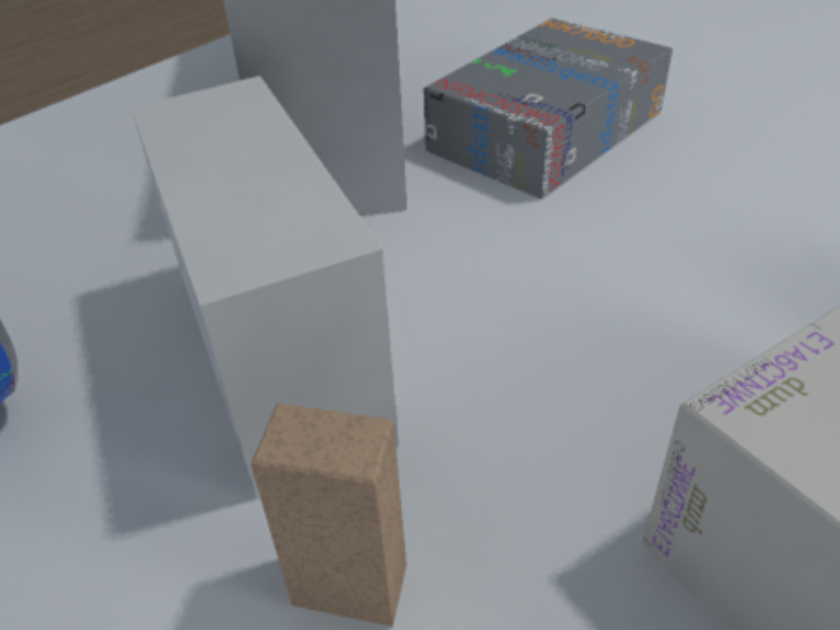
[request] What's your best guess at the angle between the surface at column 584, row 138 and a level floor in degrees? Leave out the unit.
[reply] 90
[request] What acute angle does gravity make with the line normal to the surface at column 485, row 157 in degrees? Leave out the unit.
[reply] 90
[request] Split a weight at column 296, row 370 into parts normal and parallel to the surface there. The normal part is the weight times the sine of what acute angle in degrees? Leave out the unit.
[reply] 0
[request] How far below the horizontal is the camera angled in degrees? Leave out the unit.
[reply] 42
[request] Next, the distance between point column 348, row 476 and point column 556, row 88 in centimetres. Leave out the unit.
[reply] 25
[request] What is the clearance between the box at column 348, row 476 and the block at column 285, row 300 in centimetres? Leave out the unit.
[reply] 2
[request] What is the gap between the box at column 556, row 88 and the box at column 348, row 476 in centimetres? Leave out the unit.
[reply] 19
